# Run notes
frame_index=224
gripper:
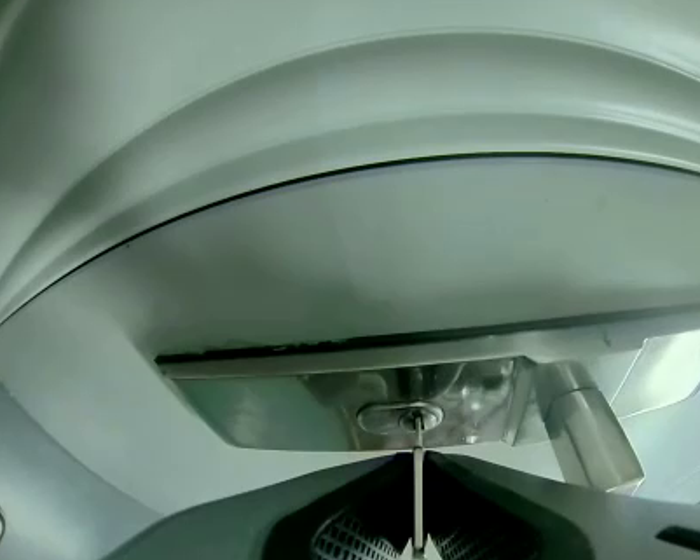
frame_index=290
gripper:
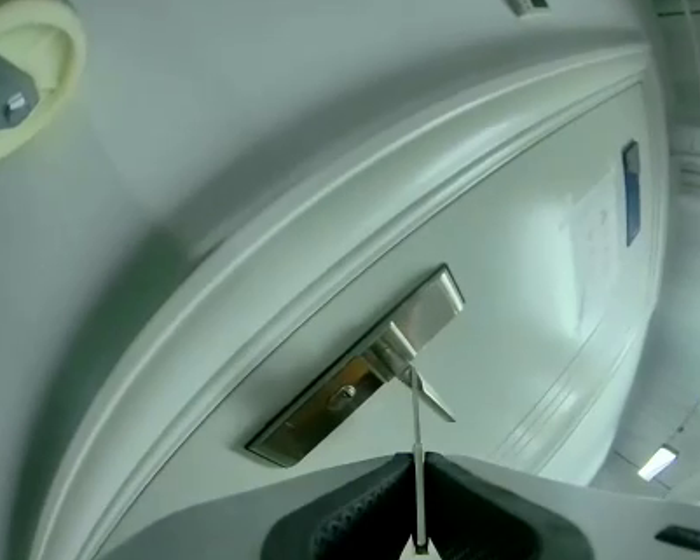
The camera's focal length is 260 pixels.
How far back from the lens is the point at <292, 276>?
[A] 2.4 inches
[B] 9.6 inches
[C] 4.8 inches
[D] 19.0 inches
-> [B] 9.6 inches
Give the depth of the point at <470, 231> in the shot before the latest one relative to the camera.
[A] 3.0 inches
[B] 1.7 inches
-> [A] 3.0 inches
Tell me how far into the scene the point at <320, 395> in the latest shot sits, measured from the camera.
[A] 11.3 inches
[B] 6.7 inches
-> [A] 11.3 inches
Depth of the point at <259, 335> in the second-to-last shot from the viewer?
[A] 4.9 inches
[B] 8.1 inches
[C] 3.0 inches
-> [A] 4.9 inches
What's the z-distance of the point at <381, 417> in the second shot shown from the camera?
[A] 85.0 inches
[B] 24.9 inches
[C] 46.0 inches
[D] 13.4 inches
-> [D] 13.4 inches
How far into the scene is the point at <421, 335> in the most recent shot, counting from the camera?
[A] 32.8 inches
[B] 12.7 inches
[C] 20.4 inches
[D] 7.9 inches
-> [B] 12.7 inches
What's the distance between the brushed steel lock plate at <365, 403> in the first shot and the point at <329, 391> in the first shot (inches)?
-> 0.7 inches
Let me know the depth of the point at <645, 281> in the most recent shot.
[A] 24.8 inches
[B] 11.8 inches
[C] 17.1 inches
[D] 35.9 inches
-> [A] 24.8 inches
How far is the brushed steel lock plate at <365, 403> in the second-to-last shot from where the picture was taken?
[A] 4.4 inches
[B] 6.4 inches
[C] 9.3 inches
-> [A] 4.4 inches
